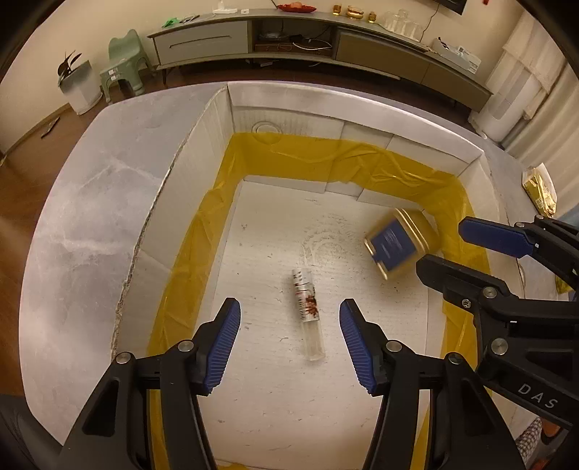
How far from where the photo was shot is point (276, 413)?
15.8 cm

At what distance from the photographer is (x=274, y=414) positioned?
0.516ft

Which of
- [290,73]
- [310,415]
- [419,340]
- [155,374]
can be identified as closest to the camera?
[155,374]

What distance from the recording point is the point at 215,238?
0.176 meters

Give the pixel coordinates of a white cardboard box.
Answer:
[398, 139]

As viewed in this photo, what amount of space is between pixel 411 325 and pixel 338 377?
9.2cm

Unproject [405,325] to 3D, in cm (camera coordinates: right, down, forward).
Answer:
(11.7, 8.2, 19.2)

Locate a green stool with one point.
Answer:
[125,63]

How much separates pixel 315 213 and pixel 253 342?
5.56 inches

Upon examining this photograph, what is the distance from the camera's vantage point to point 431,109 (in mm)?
1110

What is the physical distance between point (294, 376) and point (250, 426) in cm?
6.7

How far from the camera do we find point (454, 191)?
0.168 metres

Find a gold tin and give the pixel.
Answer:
[398, 246]

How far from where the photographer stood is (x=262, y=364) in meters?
0.175

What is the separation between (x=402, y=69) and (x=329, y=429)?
157.1 cm

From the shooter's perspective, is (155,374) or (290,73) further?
(290,73)

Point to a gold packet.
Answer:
(539, 190)

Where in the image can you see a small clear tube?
(308,313)

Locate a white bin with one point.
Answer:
[81, 87]

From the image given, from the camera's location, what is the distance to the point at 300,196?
233 millimetres

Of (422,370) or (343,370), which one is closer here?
(422,370)

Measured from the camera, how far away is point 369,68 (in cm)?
95.9

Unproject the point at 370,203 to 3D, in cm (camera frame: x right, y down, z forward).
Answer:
(8.9, -4.6, 23.3)
